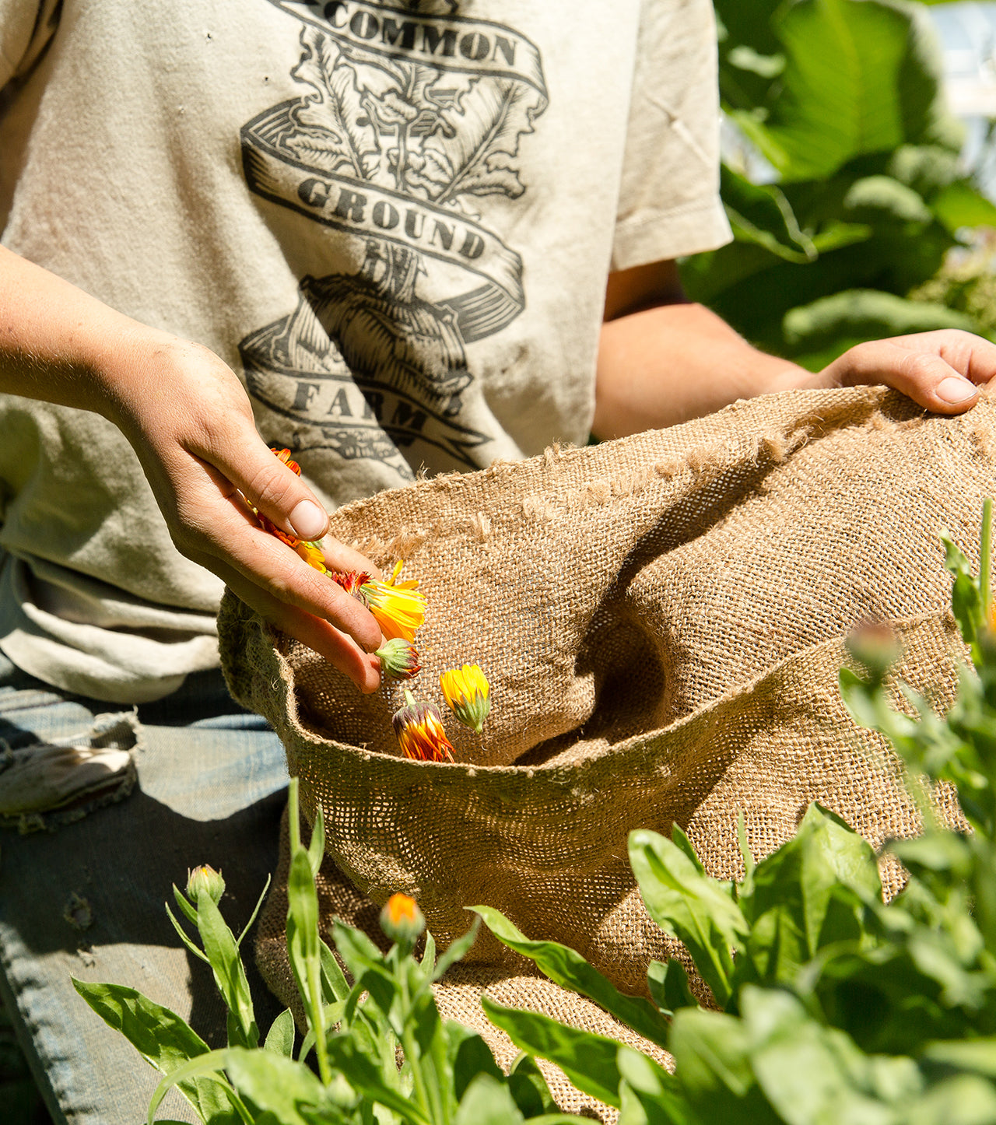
Operator: What depth would a depth sensor at the camera report for the broad green leaf at (577, 976)? In inches, please. Tell me briefly.
Robot: The camera is separated from the broad green leaf at (577, 976) by 21.5 inches.
